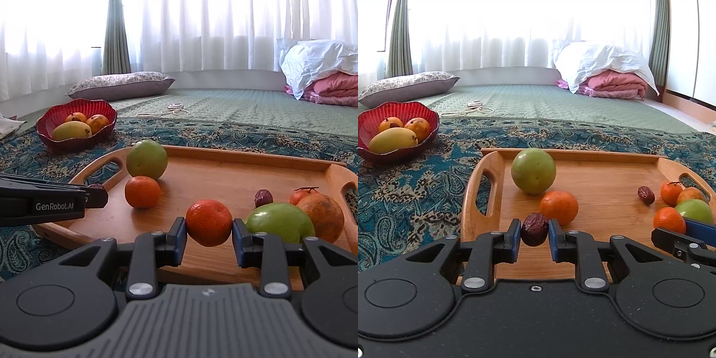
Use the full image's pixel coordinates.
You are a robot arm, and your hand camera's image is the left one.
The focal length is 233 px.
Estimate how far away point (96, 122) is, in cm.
51.8
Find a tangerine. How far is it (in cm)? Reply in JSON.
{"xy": [208, 222], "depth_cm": 13.1}
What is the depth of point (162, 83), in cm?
132.9
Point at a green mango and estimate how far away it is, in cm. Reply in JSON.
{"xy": [279, 221], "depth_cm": 15.5}
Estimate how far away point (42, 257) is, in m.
0.179
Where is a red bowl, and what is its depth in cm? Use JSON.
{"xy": [48, 124], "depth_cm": 48.4}
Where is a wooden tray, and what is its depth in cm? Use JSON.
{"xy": [243, 171], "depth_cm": 34.9}
